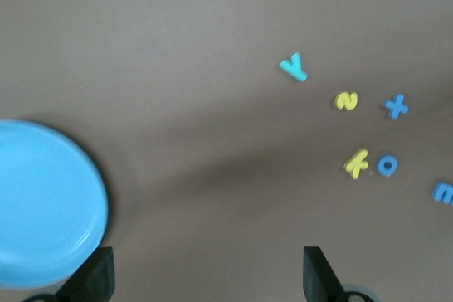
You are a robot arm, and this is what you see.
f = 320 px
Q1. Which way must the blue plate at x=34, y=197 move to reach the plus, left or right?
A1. right

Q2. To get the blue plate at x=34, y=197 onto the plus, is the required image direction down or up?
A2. up

